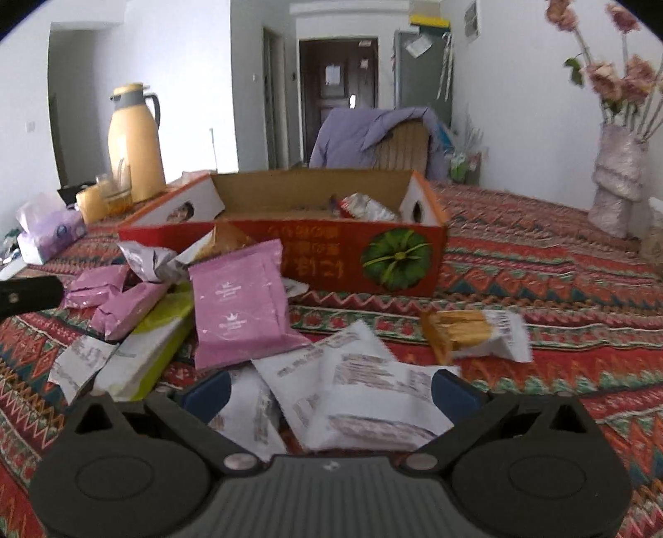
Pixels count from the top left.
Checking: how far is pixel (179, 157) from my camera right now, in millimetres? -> I'd estimate 2586 millimetres.
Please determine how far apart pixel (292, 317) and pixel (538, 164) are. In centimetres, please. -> Roughly 128.0 centimetres in a straight line.
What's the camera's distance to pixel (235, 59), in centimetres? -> Around 210.6 centimetres.
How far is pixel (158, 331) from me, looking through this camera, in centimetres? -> Close to 20.3 centimetres.
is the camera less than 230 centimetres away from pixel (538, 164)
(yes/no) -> Yes
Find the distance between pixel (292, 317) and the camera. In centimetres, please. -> 25.3 centimetres, roughly.
